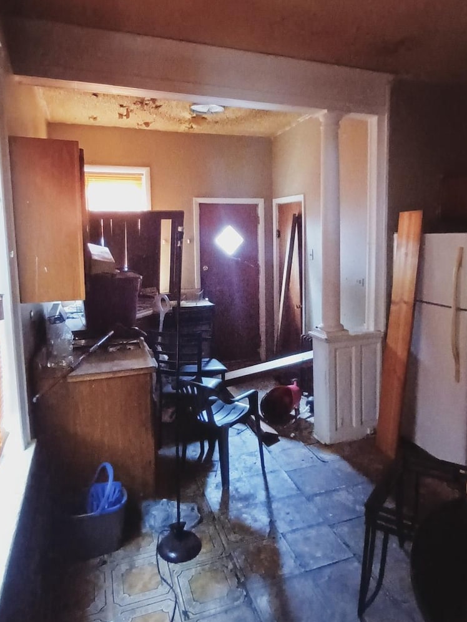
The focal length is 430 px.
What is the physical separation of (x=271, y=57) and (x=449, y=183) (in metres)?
1.53

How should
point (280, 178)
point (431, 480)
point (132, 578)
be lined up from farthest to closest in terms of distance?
point (280, 178)
point (431, 480)
point (132, 578)

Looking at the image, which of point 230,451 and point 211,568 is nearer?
point 211,568

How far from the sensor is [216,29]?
2.22 m

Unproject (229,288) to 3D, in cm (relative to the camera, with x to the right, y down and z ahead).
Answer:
(-4, -27, 513)

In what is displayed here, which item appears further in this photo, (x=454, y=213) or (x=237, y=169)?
(x=237, y=169)

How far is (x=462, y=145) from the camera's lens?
308 centimetres

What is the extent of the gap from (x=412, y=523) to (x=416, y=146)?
2.45 metres

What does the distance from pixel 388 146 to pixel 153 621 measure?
117 inches

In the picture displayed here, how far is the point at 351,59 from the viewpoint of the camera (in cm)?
263

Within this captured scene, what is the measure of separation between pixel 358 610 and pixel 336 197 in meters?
2.38

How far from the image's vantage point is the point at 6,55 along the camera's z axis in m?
1.97

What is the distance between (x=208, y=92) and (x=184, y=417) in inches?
86.0

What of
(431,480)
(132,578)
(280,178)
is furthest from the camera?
(280,178)

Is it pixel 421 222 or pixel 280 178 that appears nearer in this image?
pixel 421 222

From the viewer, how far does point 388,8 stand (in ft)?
6.52

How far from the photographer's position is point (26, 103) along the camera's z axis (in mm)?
2681

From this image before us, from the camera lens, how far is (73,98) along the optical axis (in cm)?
356

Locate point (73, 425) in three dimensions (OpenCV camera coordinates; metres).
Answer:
(-0.84, 0.60, 2.36)

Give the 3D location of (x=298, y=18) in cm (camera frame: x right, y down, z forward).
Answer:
(33, -147, 209)

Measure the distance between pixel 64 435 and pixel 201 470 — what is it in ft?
3.16

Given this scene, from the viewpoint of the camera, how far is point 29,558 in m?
1.71

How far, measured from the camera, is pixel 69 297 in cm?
216
